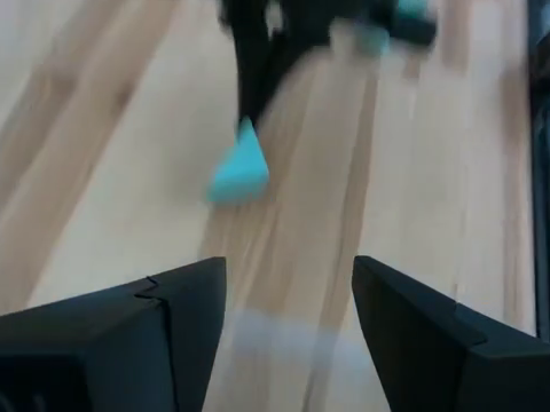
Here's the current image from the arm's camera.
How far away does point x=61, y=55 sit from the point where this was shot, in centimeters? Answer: Somewhere near 28.7 centimeters.
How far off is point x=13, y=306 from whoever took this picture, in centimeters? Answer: Depth: 21.3 centimeters.
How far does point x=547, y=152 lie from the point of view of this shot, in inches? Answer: 12.4 inches from the camera.
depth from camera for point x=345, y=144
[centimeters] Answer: I'd say 29.2 centimeters.
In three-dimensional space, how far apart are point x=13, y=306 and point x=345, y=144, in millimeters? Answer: Straight line: 251 millimeters.
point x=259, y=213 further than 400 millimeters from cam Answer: Nope
